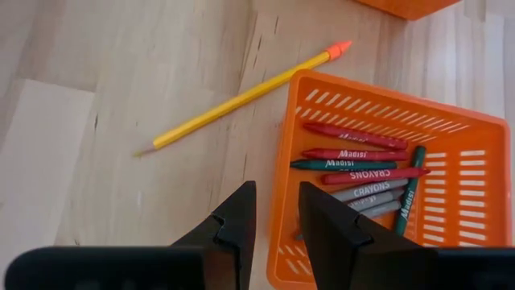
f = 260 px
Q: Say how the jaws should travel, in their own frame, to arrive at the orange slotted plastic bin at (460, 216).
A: Go 5.3 in to the right, 2.2 in down and 2.4 in forward.
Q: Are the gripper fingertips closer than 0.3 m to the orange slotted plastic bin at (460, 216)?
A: yes
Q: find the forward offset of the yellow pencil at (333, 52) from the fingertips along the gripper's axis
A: 4.8 in in the pointing direction.
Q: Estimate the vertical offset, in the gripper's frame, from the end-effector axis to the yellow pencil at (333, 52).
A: The TCP, moving up or down in the gripper's frame to center on the yellow pencil at (333, 52), needs to go 2.1 in up.
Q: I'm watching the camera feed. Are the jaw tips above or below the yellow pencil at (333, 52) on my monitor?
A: In the photo, the jaw tips are below the yellow pencil at (333, 52).
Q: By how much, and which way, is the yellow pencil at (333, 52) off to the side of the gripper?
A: About 2.0 in to the right.
